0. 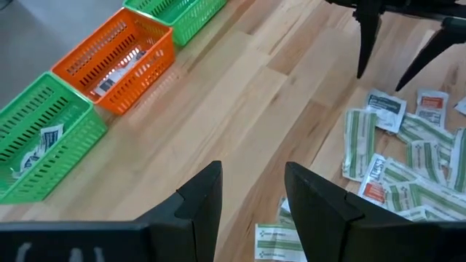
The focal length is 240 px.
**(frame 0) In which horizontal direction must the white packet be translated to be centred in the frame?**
Left.

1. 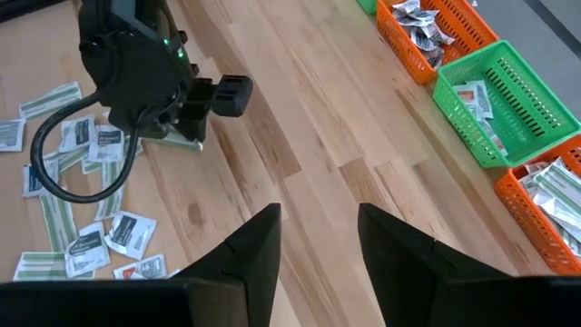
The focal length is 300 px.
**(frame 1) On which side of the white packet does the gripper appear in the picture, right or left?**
Right.

